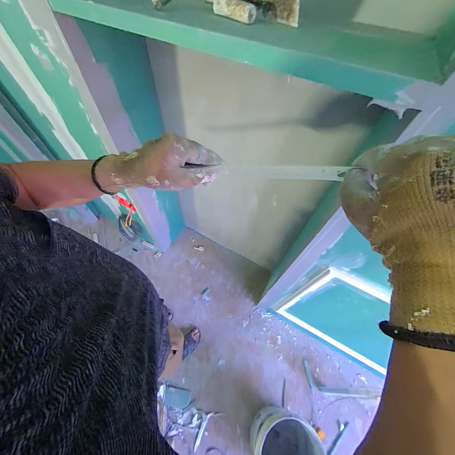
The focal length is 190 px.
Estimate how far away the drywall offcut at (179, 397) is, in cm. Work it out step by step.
Edges: (163, 394), (190, 401)
True size ≈ 17.0 cm
Apparent size = √((190 − 163)² + (401 − 394)²) = 28 px
Depth = focal length × true size / apparent size = 190 × 17.0 / 28 = 115.4 cm
